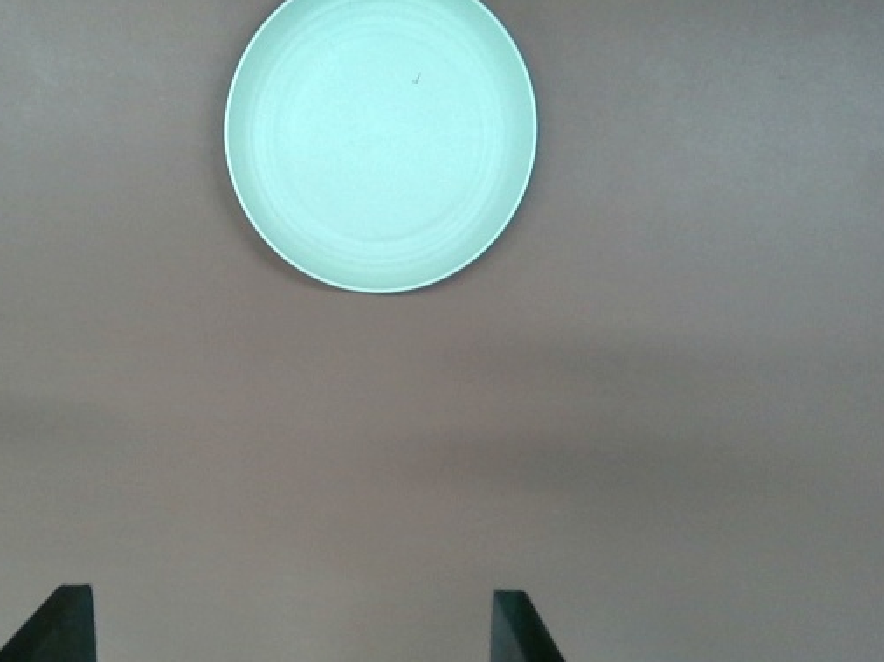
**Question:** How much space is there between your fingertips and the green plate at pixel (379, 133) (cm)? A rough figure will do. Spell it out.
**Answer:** forty-one centimetres

